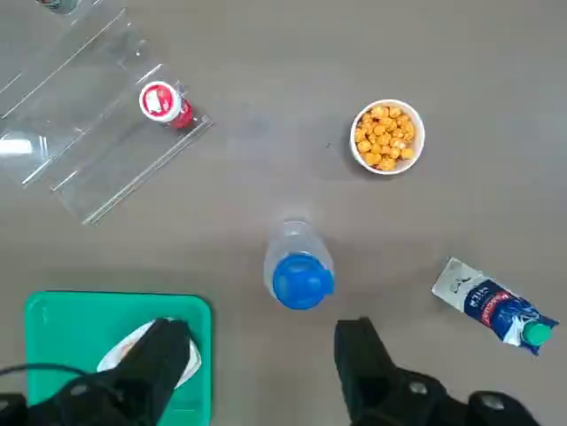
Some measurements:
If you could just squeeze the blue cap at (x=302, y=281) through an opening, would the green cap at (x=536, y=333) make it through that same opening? Yes.
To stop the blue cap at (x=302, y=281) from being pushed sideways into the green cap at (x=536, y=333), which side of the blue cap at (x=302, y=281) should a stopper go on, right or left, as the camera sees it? Right.
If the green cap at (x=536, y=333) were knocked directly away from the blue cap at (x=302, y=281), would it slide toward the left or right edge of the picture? Right.
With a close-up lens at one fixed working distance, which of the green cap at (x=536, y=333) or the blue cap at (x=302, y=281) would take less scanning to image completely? The green cap.
